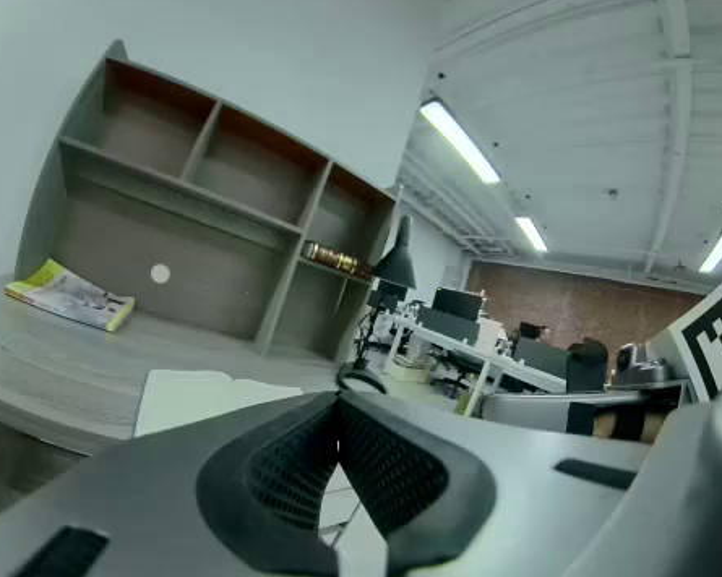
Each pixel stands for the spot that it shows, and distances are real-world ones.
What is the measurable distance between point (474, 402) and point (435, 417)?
2632mm

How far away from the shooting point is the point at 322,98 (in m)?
0.69

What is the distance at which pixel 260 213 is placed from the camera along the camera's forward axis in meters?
0.52

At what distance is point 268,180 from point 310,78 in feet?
1.34

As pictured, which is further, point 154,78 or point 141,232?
point 141,232

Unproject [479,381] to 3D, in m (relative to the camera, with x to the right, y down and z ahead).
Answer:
(1.143, 0.907, 2.222)

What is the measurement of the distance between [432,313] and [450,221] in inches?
90.40

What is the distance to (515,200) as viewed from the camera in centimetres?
310.9

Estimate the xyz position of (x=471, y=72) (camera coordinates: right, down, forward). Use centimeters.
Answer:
(95.2, -175.0, 150.8)

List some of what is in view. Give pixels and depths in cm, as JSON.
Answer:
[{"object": "notebook", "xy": [201, 394], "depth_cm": 33.6}]

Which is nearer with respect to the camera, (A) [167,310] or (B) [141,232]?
(B) [141,232]

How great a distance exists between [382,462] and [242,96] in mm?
859

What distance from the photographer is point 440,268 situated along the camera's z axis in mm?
4725

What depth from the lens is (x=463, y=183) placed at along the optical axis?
10.366 ft

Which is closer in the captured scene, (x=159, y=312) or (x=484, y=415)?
(x=484, y=415)

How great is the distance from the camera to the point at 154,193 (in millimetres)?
464

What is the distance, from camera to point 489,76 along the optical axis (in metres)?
1.49

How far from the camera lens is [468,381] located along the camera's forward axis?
3287 millimetres
